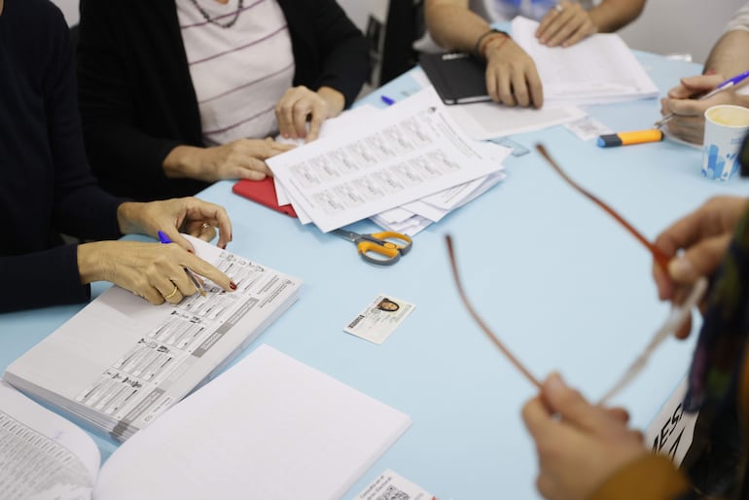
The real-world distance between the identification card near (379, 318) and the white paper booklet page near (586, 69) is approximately 2 ft.
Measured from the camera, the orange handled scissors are 4 ft away.
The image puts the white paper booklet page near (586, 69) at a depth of 6 ft.
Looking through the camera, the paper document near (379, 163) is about 5 ft away.
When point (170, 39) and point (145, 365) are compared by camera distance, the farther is point (170, 39).
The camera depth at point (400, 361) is 4 ft.
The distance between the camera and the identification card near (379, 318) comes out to 4 ft.
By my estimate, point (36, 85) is 5 ft from the camera.
